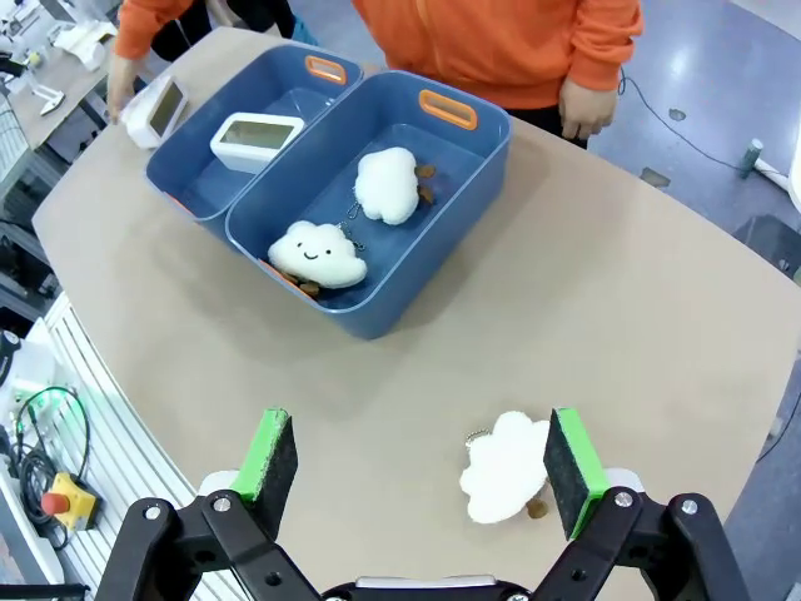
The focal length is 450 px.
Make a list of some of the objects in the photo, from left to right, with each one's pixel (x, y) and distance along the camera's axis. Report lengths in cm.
1. red emergency stop button: [51, 503], 51.4 cm
2. blue plastic bin: [287, 80], 62.2 cm
3. white cloud plush keychain: [323, 256], 45.1 cm
4. white cloud plush keychain: [386, 187], 47.2 cm
5. blue plastic bin: [467, 138], 50.8 cm
6. white cloud plush keychain: [506, 470], 36.0 cm

